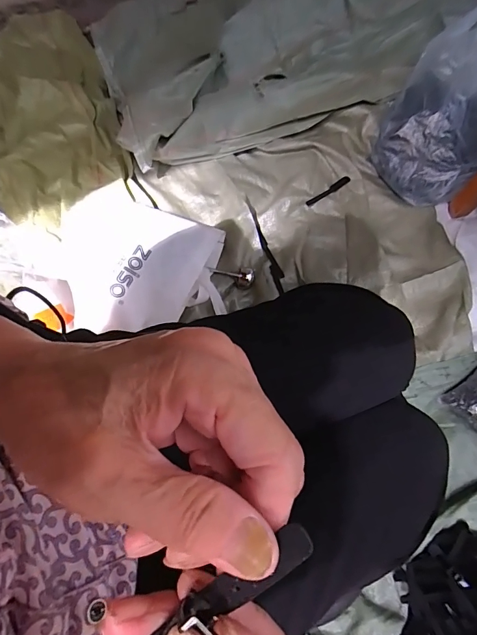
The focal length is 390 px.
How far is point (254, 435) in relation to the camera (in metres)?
0.127

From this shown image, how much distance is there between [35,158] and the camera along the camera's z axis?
907 mm

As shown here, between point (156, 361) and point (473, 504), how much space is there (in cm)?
71.1

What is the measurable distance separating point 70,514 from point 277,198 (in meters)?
0.744

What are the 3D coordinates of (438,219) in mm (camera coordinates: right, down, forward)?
(437, -215, 850)

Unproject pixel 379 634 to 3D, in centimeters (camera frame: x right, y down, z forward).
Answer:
(20.6, 46.5, 57.0)

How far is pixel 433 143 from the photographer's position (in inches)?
31.05

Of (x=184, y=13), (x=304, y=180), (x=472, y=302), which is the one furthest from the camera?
(x=184, y=13)

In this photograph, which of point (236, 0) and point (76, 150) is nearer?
point (76, 150)

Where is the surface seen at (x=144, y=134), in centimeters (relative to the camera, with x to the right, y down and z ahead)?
(-19.2, -37.5, 79.4)

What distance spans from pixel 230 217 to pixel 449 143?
0.464 meters

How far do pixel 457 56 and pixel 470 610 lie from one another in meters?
0.999

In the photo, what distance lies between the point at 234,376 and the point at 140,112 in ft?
2.680

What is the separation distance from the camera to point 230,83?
3.029 feet

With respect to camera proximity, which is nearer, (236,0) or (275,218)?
(275,218)

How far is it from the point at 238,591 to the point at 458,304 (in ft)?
2.471

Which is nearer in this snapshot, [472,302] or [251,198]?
[472,302]

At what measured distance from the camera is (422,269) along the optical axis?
0.784m

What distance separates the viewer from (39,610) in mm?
193

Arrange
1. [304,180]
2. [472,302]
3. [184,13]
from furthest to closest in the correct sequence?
[184,13]
[304,180]
[472,302]

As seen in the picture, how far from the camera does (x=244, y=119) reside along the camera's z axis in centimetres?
88.0

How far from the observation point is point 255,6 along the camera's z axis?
92.4cm

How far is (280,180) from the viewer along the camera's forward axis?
880 millimetres
